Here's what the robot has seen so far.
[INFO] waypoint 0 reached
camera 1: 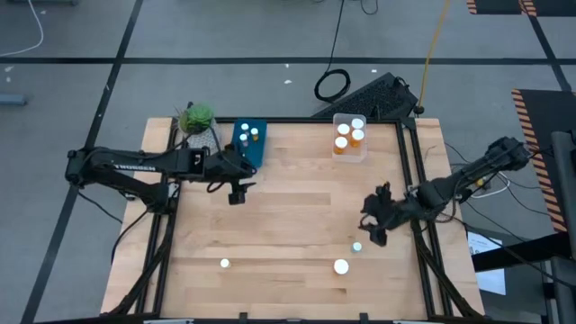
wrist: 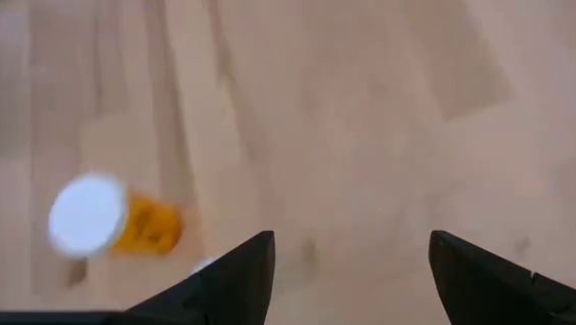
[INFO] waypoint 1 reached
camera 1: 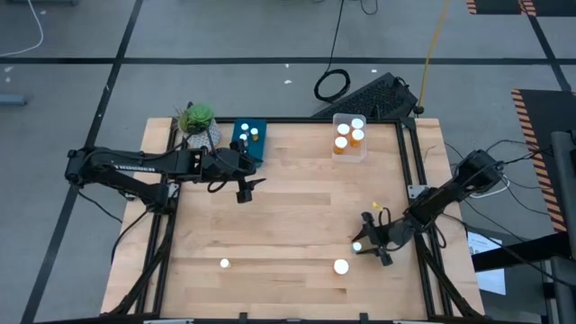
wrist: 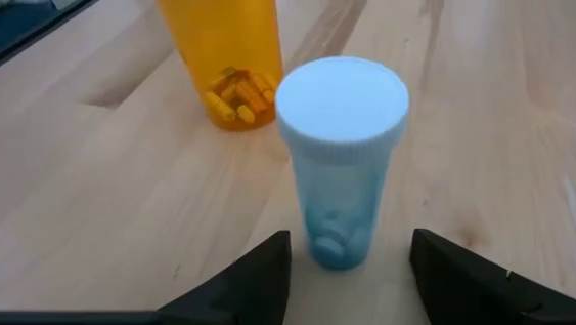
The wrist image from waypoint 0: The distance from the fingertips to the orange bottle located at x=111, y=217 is 139 mm.
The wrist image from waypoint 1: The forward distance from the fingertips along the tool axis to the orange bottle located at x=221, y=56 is 31 mm.
